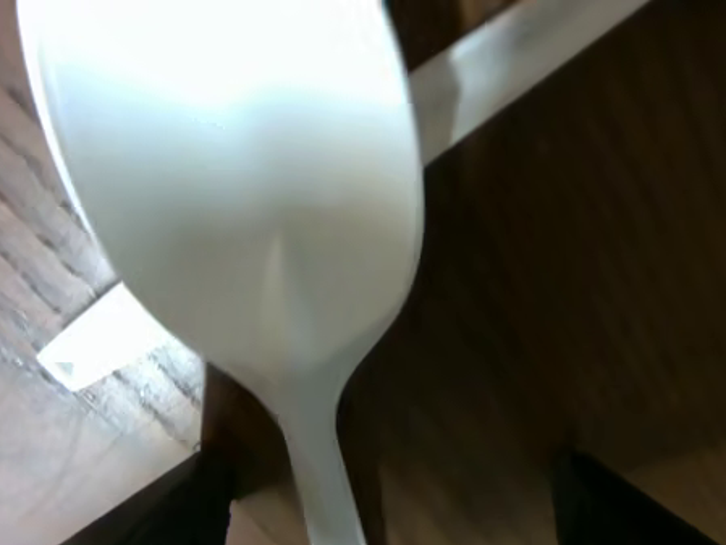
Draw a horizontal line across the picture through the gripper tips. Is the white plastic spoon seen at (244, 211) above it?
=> Yes.
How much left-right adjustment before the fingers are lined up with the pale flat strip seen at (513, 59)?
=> 16 millimeters to the right.
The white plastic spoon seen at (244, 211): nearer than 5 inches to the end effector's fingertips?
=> Yes.
